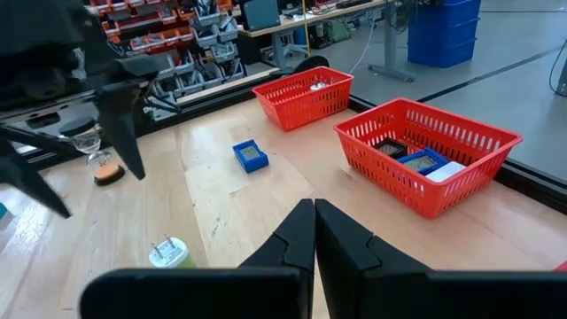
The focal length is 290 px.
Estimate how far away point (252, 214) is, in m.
0.331
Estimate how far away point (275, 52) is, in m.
2.303
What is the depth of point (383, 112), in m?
0.373
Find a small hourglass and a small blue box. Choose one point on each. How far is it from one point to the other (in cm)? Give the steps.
Small hourglass: at (80, 129), depth: about 40.9 cm
Small blue box: at (252, 159), depth: about 40.0 cm
Gap in the image plane: about 25.3 cm
Depth gap = 40.9 - 40.0 = 0.9 cm
Total distance = sqrt(gap in the image plane^2 + depth gap^2) = sqrt(25.3^2 + 0.9^2) = 25.3 cm
